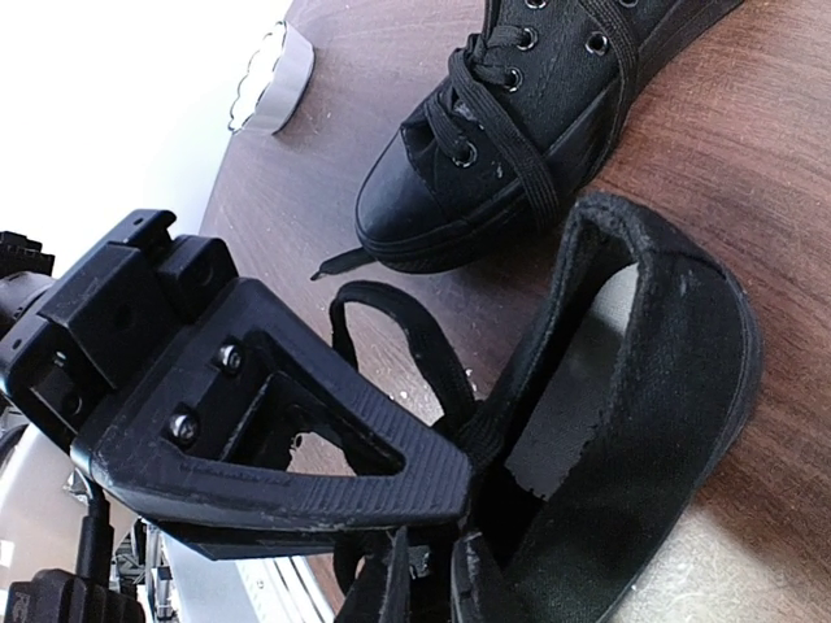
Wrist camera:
Input: How far does the shoe located at 483,169 sit from the gripper fingertips?
A. 22 cm
B. 12 cm
C. 40 cm
Output: B
